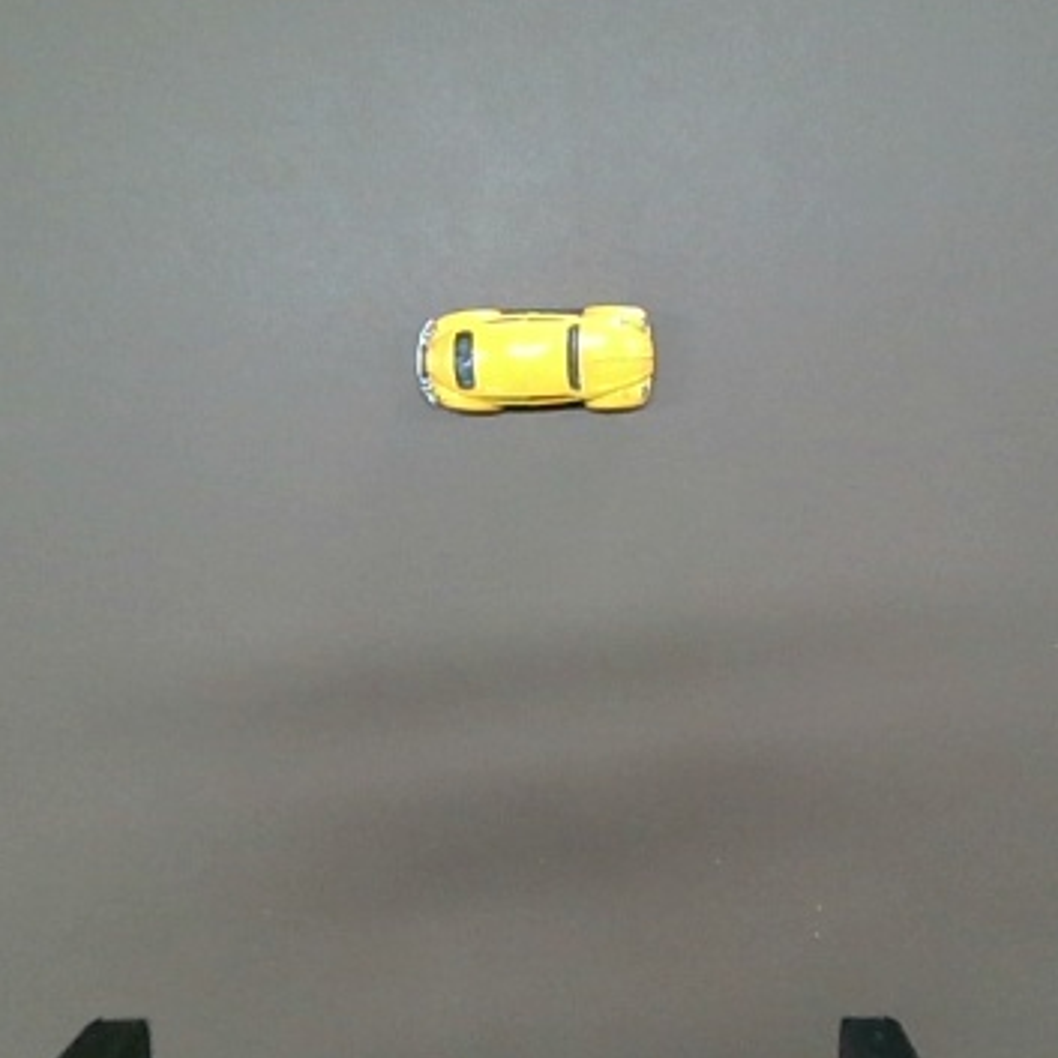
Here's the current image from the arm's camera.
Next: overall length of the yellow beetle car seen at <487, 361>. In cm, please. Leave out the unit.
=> 11.0
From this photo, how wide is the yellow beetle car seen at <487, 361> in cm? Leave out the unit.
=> 4.3
